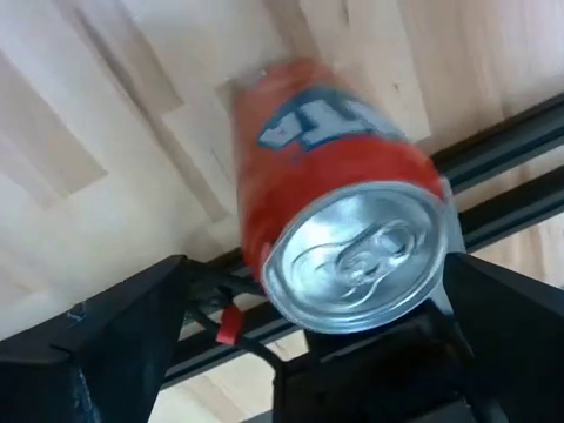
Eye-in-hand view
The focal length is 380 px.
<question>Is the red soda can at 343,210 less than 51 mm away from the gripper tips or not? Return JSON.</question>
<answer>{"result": true}</answer>
